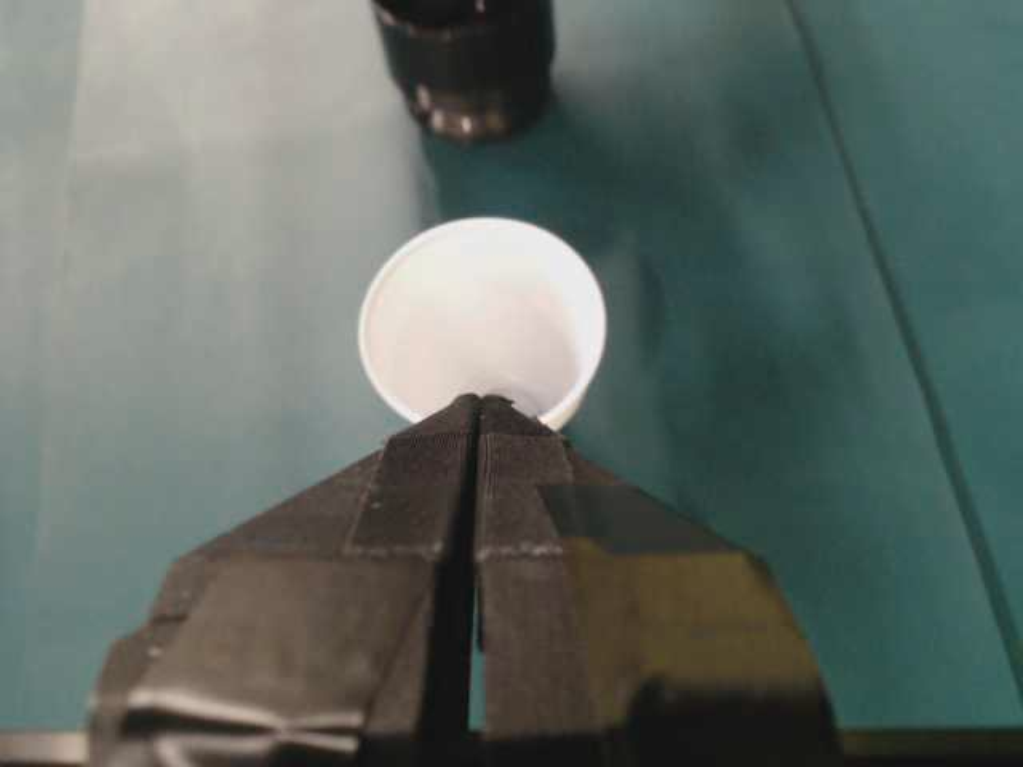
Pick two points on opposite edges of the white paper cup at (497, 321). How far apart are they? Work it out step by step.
Real size ≈ 7.9 cm
Opposite edges: (359, 315), (607, 327)
Size in pixels = √((607 - 359)² + (327 - 315)²) = 248 px
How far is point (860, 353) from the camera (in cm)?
37.7
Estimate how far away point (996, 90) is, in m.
0.425
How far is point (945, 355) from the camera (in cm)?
37.4
